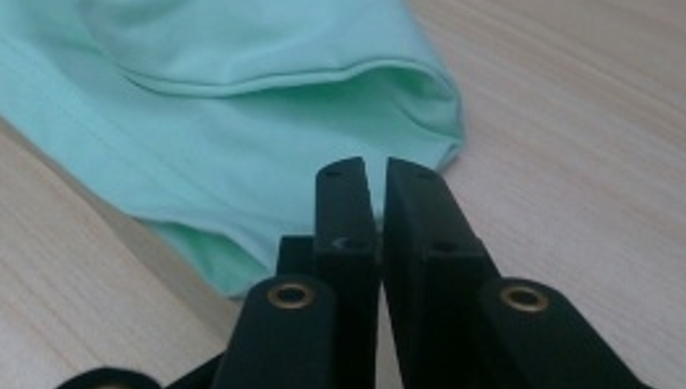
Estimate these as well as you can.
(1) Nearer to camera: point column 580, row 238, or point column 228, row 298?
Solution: Point column 228, row 298.
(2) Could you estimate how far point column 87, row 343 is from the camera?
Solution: 12.6 cm.
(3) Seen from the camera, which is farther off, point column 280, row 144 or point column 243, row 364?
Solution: Point column 280, row 144.
